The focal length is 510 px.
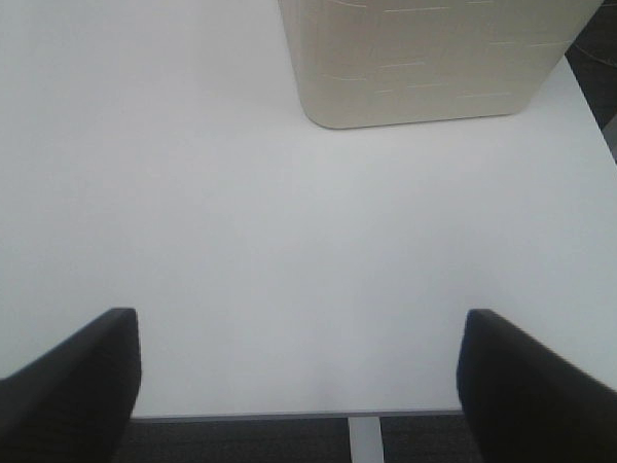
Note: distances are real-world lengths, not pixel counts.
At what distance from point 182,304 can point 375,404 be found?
147 mm

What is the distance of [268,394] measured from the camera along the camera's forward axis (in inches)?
13.17

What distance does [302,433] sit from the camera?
341 mm

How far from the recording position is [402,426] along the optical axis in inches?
13.26

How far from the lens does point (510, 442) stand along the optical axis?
100mm

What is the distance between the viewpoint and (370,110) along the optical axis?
16.96 inches

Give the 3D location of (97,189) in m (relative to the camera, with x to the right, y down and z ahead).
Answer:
(-0.168, -0.033, 0.409)

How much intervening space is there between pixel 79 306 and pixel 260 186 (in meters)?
0.160

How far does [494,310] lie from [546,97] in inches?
9.27

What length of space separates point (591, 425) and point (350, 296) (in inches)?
11.72

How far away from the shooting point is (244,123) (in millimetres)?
453

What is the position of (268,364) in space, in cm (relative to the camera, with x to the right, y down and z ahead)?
(-2.6, 8.8, 34.4)

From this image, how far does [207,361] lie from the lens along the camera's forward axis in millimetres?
343

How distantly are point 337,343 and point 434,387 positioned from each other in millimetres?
68

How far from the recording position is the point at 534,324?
1.210 ft

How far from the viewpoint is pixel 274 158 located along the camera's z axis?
43.5 centimetres

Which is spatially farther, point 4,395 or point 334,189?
point 334,189

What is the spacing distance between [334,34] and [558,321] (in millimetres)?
255

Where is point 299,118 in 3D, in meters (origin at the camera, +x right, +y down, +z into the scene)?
(-0.008, -0.102, 0.461)
